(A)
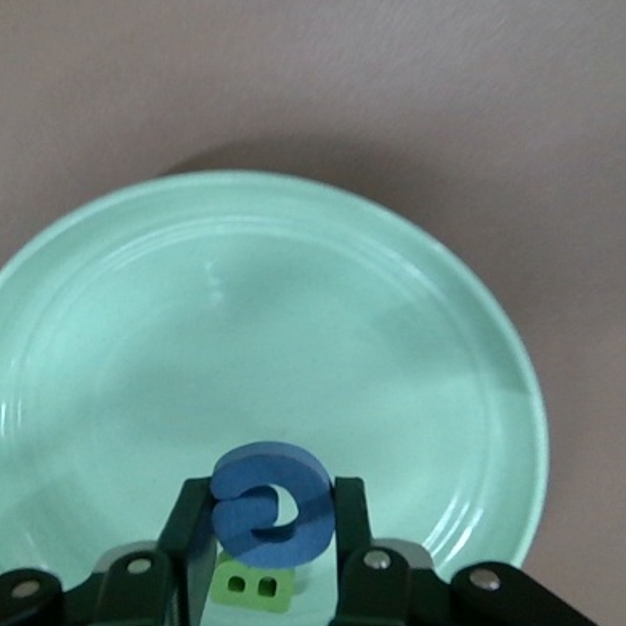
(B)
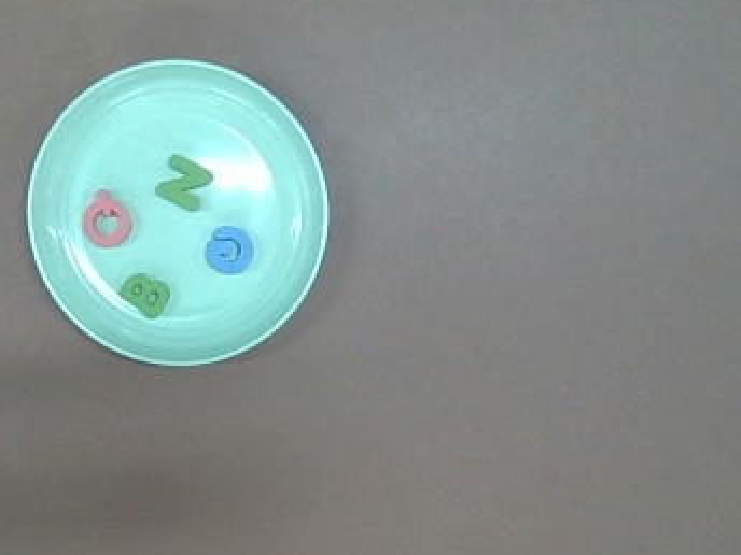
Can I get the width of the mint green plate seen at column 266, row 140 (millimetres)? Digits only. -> 199
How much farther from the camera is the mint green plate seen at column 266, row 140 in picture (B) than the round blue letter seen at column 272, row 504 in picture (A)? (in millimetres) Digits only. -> 406
